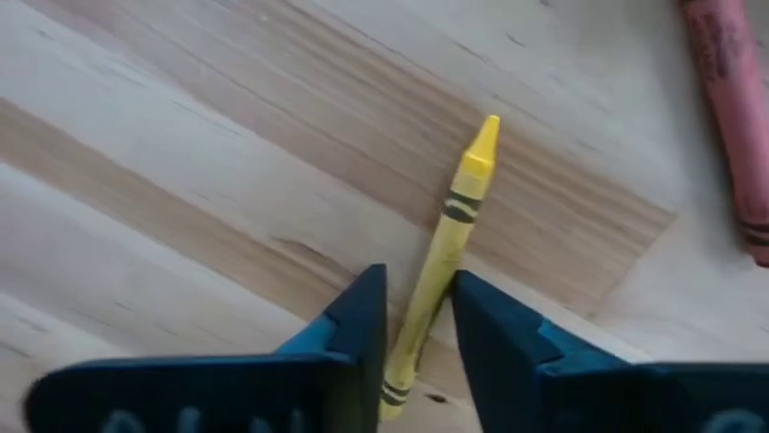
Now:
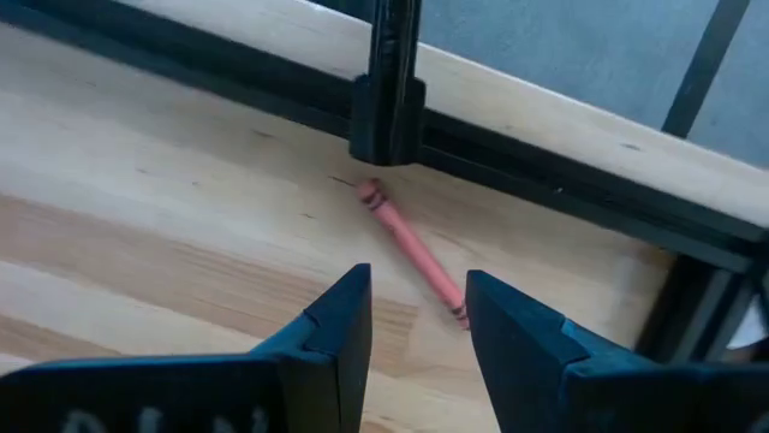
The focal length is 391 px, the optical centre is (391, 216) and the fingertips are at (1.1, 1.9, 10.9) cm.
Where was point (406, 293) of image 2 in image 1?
[667, 189]
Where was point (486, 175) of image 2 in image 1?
out of view
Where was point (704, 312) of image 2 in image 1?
out of view
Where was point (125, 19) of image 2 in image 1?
out of view
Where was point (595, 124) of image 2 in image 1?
out of view
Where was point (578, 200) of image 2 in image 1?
out of view
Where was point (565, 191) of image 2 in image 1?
out of view
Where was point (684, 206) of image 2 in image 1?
out of view
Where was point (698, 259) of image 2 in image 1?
out of view
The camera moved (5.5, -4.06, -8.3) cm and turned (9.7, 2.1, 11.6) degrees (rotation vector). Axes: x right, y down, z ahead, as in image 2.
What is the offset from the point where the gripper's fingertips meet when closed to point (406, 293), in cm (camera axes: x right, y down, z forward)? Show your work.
Same point in image 1: (667, 189)
Lens distortion: small
With the camera's turn undone = (667, 189) rotated by (-9.7, -2.1, -11.6) degrees = (640, 203)
Parallax in x = 640 − 406 = 234 px
Pixels from centre = 640 − 391 = 249 px
Depth = (focal length × move right − pixels from centre × move ahead) ÷ parallax = (391 × 5.5 − 249 × (-8.3)) ÷ 234 = (2150.5 − (-2066.7)) ÷ 234 = 4217.2 ÷ 234 = 18.0 cm
Right of the camera = (x − centre x) × depth ÷ focal length = (406 − 391) × 18.0 ÷ 391 = 0.7 cm
Down from the camera = (y − centre y) × depth ÷ focal length = (293 − 216) × 18.0 ÷ 391 = 3.5 cm
From the fingertips = (right, down, depth) − fingertips = (0.7, 3.5, 18.0) − (1.1, 1.9, 10.9) = (-0.4, 1.6, 7.1) cm
Would the fingertips close on that exact spot? no
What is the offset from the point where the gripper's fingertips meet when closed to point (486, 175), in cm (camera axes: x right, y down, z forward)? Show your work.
Same point in image 1: out of view, so can't triangulate
Depth ≈ 14.9 cm
Right of the camera = (x − centre x) × depth ÷ focal length = (486 − 391) × 14.9 ÷ 391 = 3.6 cm
Down from the camera = (y − centre y) × depth ÷ focal length = (175 − 216) × 14.9 ÷ 391 = -1.6 cm
From the fingertips = (right, down, depth) − fingertips = (3.6, -1.6, 14.9) − (1.1, 1.9, 10.9) = (2.5, -3.5, 4.0) cm
Would the fingertips close on that exact spot? no
